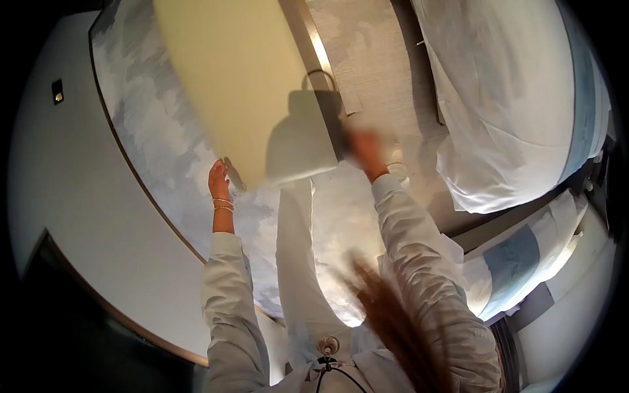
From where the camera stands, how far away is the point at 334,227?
114.4cm

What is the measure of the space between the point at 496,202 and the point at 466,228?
0.627 meters

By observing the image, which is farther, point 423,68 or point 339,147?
point 423,68

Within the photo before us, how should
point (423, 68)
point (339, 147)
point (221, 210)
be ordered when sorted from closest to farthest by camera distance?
point (221, 210) < point (339, 147) < point (423, 68)

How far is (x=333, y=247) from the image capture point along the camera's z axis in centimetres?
124.8

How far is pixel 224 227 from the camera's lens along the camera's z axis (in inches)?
15.43

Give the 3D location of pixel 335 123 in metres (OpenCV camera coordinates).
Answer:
(0.051, -0.176, 0.485)

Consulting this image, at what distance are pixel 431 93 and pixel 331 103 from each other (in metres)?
0.594

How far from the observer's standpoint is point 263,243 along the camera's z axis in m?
1.214

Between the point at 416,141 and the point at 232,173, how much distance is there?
31.42 inches

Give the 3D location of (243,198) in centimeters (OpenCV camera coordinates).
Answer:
(-37.8, 2.8, 100.5)

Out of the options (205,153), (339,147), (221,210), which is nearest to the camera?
(221,210)

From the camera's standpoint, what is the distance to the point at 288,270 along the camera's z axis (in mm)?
539

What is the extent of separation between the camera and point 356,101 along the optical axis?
0.762 metres

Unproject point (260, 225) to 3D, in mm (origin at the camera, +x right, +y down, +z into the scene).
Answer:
(-323, 190, 1129)

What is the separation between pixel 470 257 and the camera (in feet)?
2.531

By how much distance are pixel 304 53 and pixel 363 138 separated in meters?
0.246

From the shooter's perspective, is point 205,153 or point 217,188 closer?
point 217,188

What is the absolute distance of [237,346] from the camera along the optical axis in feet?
0.753

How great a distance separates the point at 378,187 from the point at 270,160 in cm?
28.5

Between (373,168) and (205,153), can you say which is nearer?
(373,168)

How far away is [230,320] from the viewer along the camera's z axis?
271 millimetres

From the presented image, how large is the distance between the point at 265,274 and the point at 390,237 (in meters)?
1.293
